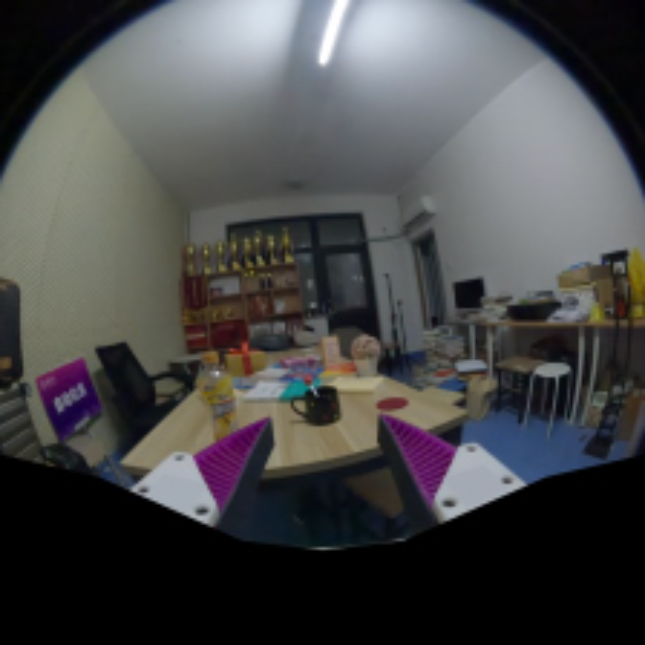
Looking at this photo, what's the depth of point (306, 306)? Answer in a sentence. Seen from the camera, point (306, 306) lies at a depth of 3.98 metres.
At which pixel can you see the black mug, and how far away, in m? (318, 404), 0.58 metres
